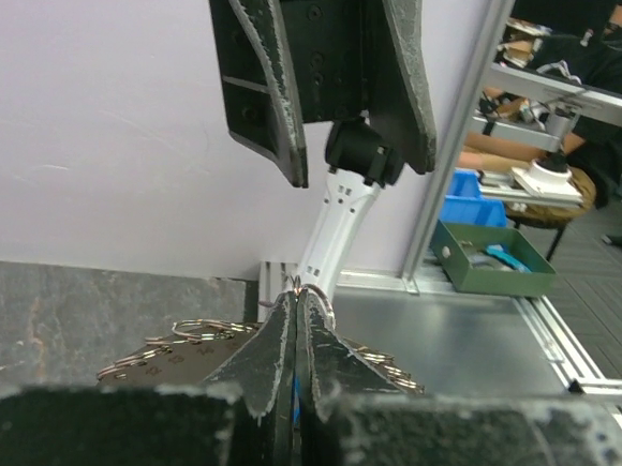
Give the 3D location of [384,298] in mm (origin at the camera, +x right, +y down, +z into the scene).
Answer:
(138, 124, 875)

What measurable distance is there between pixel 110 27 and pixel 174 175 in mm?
243

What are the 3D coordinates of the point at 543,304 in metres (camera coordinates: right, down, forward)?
(0.468, 0.146, 0.936)

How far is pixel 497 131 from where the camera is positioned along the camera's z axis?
88.3 centimetres

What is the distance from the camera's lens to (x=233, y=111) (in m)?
0.193

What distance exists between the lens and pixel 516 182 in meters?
1.394

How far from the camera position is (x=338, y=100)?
0.203m

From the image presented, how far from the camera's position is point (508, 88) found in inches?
33.44

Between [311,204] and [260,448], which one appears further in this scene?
[311,204]

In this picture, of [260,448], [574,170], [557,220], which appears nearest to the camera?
[260,448]

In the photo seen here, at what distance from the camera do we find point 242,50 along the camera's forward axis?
0.181 metres

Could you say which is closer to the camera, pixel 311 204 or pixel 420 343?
pixel 420 343

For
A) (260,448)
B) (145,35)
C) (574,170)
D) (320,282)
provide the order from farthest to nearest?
(574,170) > (145,35) > (320,282) > (260,448)

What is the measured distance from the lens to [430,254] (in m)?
1.029

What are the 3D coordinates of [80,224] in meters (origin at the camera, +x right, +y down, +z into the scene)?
(-0.420, -0.016, 0.835)

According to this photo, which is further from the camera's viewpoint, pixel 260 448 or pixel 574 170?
pixel 574 170

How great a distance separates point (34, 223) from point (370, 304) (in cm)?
62.9

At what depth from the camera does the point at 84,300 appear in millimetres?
753

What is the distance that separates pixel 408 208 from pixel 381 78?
702 mm

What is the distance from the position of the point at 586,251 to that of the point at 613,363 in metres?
1.055

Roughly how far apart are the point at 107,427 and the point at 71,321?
778 mm

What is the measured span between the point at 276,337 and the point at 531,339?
86.1cm

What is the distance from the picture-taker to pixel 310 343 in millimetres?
98
